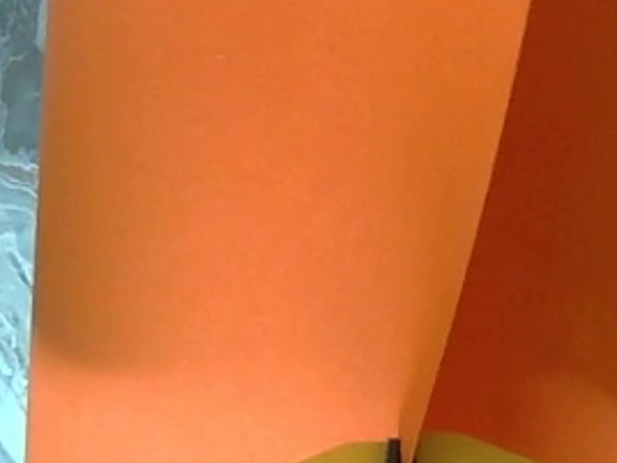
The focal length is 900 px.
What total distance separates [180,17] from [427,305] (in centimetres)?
5.4

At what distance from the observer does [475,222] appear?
11.0 centimetres

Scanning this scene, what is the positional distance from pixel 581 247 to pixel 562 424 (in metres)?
0.022

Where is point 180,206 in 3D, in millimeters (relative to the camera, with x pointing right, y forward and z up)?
(-19, 137, 4)

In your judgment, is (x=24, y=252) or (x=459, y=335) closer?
(x=459, y=335)

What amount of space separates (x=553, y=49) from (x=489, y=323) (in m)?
0.035

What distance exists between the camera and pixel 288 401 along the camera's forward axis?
0.443 ft

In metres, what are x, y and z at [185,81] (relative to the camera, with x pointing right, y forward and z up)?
(-0.018, 0.131, 0.022)

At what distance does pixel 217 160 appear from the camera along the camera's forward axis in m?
0.132

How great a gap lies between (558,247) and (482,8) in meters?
0.030

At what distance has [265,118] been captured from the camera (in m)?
0.126

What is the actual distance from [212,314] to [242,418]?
0.016 m

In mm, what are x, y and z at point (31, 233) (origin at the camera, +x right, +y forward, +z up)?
(-54, 181, 0)

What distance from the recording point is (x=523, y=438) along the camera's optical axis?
0.371 ft

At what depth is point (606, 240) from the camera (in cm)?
10.0

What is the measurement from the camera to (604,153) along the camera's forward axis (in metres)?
0.098

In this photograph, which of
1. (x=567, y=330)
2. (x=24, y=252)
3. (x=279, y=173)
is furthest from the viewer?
(x=24, y=252)

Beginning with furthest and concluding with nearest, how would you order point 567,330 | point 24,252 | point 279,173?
point 24,252, point 279,173, point 567,330

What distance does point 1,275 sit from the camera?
0.631 ft

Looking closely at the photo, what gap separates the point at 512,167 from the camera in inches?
4.17

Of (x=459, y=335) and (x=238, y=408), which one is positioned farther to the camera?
(x=238, y=408)

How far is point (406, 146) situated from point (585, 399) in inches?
1.49

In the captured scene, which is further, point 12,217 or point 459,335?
point 12,217
